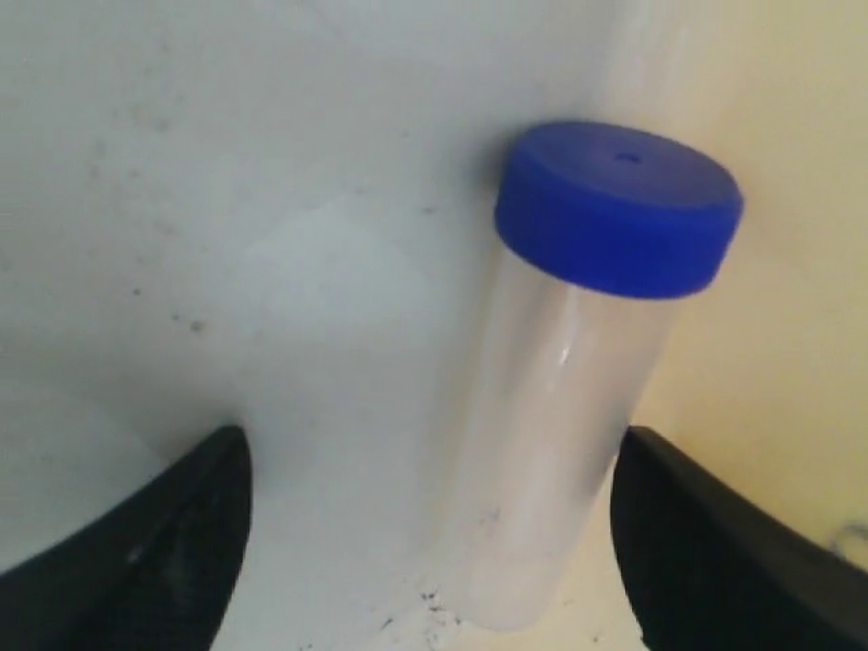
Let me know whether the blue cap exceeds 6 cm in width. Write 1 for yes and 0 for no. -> 0
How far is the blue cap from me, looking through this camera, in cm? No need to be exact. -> About 8 cm.
